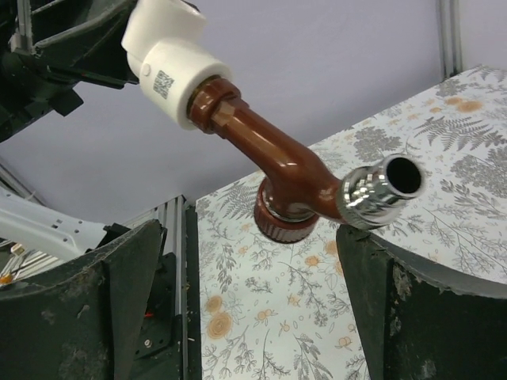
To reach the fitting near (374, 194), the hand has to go right.
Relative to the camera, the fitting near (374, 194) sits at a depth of 113 millimeters.
